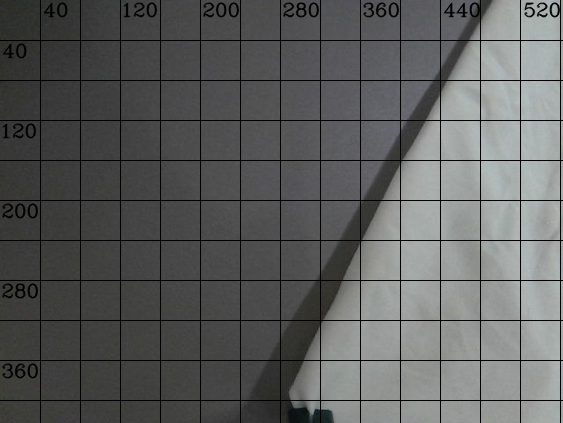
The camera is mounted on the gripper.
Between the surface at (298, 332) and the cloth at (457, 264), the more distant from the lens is the cloth at (457, 264).
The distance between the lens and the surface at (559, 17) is 21.5cm.
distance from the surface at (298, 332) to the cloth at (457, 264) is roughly 8.5cm
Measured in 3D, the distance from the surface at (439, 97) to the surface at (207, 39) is 10.8cm.
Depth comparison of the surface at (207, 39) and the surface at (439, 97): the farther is the surface at (439, 97).
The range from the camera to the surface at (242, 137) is 15.9cm.
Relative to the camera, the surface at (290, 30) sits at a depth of 16.6cm.
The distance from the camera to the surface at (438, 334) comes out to 19.1cm.
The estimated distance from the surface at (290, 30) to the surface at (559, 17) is 15.5cm.
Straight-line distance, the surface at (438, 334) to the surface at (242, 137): 12.7cm.
